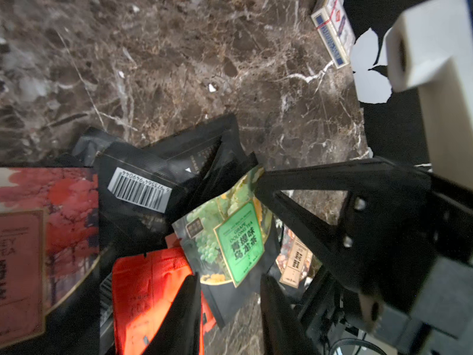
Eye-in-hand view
By how much should the gripper move forward to bring its tips level with the green-faced tea bag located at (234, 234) (mm)? Leave out the unit. -> 43
